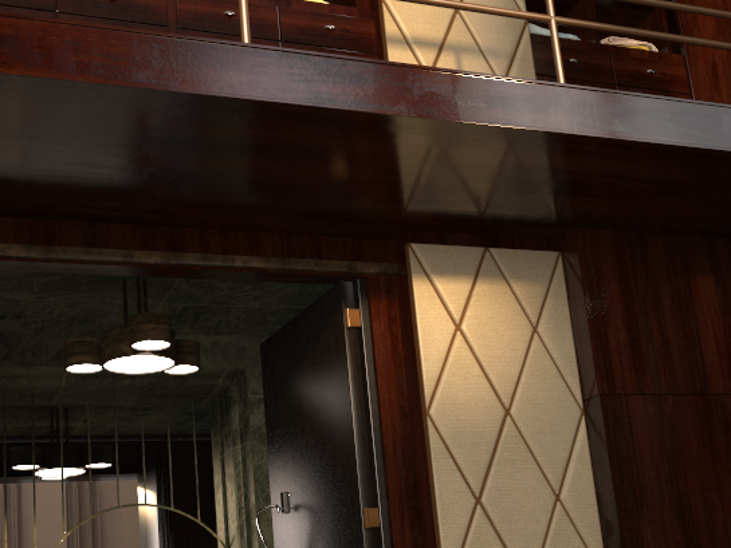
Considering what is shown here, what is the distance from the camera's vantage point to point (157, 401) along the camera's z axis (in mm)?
5491

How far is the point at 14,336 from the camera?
5.03m

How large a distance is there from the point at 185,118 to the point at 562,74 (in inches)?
45.4

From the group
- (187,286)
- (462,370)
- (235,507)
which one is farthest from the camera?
(235,507)

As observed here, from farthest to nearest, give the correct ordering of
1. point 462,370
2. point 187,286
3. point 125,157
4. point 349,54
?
point 187,286
point 349,54
point 462,370
point 125,157

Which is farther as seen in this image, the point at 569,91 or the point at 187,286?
the point at 187,286

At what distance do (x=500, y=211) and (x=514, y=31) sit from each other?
87cm

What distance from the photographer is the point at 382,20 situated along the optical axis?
14.1 feet

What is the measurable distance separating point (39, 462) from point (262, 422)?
979mm

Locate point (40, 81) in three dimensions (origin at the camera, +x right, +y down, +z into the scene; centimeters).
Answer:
(-78, -46, 293)

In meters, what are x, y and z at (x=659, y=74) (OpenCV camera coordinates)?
(1.18, -0.80, 4.79)

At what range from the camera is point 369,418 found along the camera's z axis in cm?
392

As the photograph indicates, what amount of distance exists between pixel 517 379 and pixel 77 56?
71.5 inches

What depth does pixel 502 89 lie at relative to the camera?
11.3ft

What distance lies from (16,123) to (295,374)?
5.21 feet

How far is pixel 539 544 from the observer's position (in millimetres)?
3807

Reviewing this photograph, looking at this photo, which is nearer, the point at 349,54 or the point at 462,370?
the point at 462,370

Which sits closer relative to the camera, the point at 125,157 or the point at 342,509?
the point at 125,157

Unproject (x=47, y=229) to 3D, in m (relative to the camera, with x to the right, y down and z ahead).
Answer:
(-0.97, -0.13, 3.71)

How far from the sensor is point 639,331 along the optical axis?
4135 mm

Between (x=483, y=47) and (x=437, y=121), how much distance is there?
120cm

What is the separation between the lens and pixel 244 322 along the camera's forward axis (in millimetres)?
5215

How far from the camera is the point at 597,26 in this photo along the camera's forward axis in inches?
146
